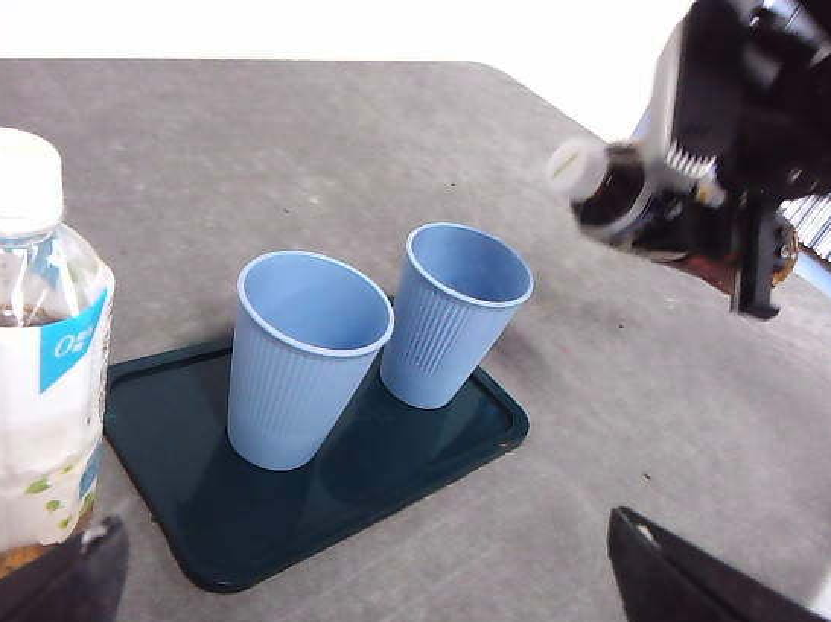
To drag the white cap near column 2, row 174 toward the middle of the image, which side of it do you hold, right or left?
Right
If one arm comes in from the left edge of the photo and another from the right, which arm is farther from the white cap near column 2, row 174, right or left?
Right
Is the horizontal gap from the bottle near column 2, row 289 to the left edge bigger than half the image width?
No
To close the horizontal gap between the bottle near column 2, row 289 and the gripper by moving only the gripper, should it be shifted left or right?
Left
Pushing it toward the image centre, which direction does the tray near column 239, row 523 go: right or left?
Right
